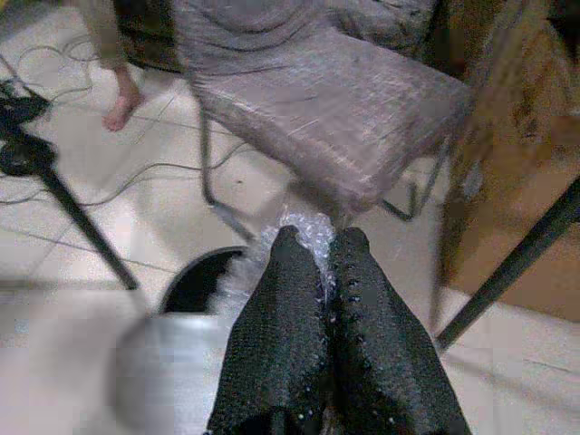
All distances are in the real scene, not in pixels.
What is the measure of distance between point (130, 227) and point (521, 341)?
39.84 inches

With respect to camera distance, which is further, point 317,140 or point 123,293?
point 123,293

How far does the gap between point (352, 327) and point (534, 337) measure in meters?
0.993

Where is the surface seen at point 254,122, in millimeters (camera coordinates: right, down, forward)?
(-63, -164, 650)

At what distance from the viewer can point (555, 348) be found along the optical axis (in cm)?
82.7

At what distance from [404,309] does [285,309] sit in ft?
0.072

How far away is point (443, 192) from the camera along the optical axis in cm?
108.9

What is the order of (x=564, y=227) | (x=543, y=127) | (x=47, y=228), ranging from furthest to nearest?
1. (x=47, y=228)
2. (x=543, y=127)
3. (x=564, y=227)

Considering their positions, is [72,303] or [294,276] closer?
[294,276]

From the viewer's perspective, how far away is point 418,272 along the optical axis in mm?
929

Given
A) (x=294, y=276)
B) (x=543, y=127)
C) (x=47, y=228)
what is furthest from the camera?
(x=47, y=228)

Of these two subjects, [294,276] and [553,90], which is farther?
[553,90]

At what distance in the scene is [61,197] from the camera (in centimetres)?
60.4

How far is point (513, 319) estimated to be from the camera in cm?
86.3

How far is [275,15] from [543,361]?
95.8cm

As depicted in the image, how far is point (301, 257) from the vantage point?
77mm

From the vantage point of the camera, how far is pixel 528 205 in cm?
63.9

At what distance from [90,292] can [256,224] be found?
1.438ft

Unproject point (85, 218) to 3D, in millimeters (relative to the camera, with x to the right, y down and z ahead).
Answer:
(-373, 8, 666)

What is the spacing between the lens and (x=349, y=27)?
36.93 inches

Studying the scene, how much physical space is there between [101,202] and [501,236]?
3.321 ft

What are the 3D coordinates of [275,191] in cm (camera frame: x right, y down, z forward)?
(-3.9, -6.7, 107.7)

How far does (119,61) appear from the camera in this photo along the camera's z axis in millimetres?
1201
